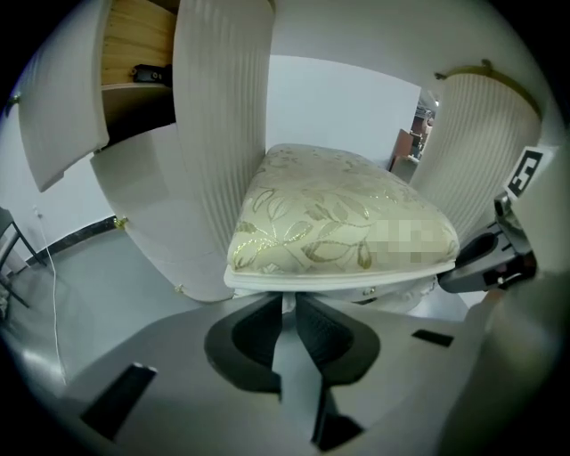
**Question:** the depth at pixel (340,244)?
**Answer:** Approximately 10.0 cm

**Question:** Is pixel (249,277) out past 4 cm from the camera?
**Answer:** Yes

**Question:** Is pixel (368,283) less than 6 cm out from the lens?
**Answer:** No

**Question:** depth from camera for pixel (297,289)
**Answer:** Approximately 9.6 cm

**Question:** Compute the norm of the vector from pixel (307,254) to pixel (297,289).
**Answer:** Approximately 2.8 cm

